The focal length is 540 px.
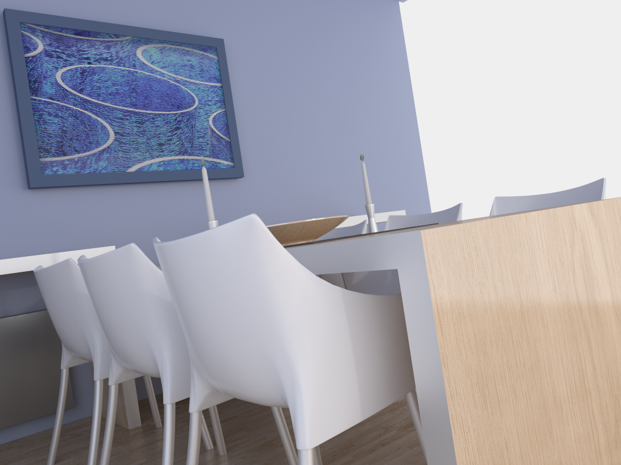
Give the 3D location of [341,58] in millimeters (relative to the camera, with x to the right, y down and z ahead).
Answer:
(240, -1368, 4218)

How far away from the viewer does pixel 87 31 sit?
291cm

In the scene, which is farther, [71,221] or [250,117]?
[250,117]

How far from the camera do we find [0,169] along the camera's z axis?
8.67 feet

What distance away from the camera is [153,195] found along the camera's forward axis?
123 inches

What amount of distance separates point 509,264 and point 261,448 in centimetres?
126

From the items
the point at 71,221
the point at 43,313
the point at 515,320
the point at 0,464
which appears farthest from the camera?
the point at 71,221

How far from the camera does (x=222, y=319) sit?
1027 mm

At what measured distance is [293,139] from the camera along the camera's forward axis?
383 centimetres

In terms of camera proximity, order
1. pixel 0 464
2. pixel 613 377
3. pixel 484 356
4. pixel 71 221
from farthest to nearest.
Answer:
pixel 71 221
pixel 0 464
pixel 613 377
pixel 484 356

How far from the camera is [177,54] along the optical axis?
10.6ft

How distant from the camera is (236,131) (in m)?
3.44

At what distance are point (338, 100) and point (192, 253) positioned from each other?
3322 millimetres

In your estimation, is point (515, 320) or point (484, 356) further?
point (515, 320)

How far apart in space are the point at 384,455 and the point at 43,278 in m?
1.33

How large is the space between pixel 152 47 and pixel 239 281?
2.58 metres

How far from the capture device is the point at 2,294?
102 inches

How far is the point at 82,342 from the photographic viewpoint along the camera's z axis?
1900 mm

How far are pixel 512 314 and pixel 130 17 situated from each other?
114 inches

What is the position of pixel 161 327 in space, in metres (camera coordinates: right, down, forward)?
(-0.39, 0.25, 1.42)

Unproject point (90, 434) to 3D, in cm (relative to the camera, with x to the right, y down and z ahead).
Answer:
(-101, 93, 246)

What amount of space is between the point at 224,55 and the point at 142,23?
52cm

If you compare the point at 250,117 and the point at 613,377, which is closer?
the point at 613,377
